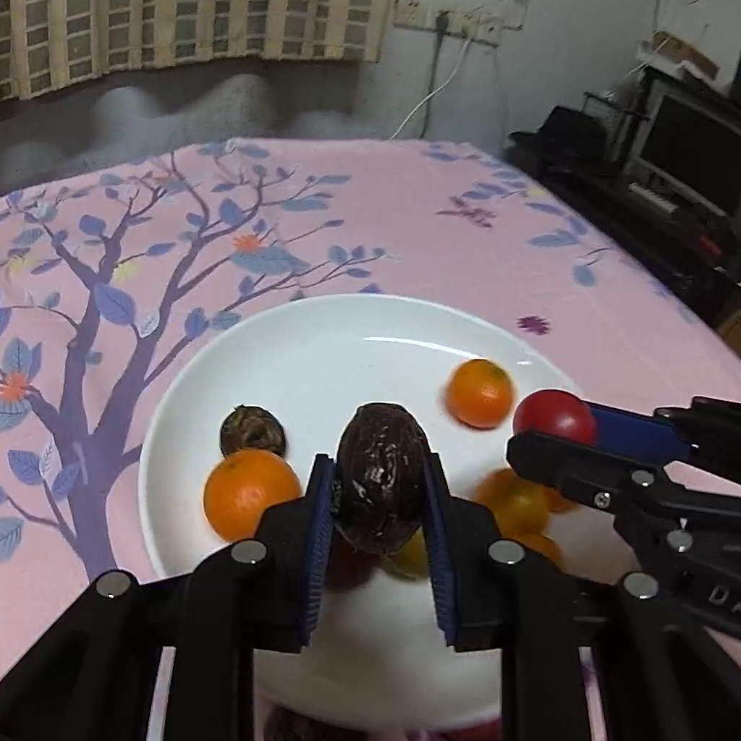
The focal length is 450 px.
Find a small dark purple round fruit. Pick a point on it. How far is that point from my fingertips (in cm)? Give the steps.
Where the fingertips would meet: pixel (374, 475), depth ~ 13.1 cm
Small dark purple round fruit: pixel (250, 426), depth ~ 21.6 cm
Forward = object depth - fingertip depth = 21.6 - 13.1 = 8.5 cm
Right of the fingertips ~ -6.2 cm
Down from the fingertips ~ -0.1 cm
Total distance = sqrt(forward**2 + right**2 + down**2) = sqrt(8.5**2 + (-6.2)**2 + (-0.1)**2) = 10.5 cm
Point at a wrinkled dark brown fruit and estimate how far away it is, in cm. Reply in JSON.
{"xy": [383, 449], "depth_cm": 11.1}
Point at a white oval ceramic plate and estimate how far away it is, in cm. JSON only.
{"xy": [379, 665], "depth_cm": 15.9}
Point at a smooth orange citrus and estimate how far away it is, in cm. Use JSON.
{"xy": [250, 482], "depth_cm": 17.5}
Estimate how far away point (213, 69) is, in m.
0.755
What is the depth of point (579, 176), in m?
1.023
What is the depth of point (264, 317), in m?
0.268
